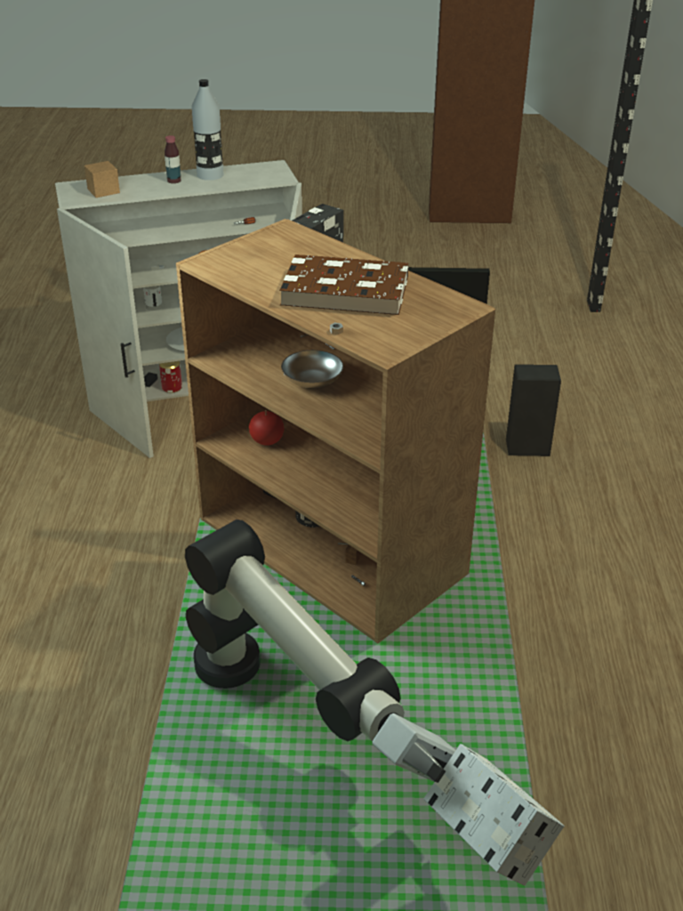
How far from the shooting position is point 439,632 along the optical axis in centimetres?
202.0

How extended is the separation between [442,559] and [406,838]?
55.2 centimetres

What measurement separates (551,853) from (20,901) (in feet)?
3.818

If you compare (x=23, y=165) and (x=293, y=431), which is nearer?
(x=293, y=431)

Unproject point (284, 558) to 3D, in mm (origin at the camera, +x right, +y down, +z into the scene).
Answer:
(-116, 207, 2172)

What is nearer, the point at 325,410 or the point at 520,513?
the point at 325,410

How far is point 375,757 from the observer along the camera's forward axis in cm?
178.9

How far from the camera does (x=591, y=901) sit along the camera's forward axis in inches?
91.01

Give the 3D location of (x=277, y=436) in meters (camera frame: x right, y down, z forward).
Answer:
(-0.125, -0.038, 2.123)

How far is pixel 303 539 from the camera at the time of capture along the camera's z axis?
221.8cm

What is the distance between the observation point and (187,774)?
5.774 ft

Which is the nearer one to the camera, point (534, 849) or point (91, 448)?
point (534, 849)

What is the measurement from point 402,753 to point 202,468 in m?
0.879

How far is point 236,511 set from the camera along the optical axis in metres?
2.292

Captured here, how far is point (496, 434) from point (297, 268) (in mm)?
1967

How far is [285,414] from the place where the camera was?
6.208ft

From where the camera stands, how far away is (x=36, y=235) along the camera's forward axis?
497.3 centimetres

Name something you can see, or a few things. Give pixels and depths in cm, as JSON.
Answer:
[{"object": "box", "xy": [494, 815], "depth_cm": 143.0}, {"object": "block", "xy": [352, 555], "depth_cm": 214.4}]
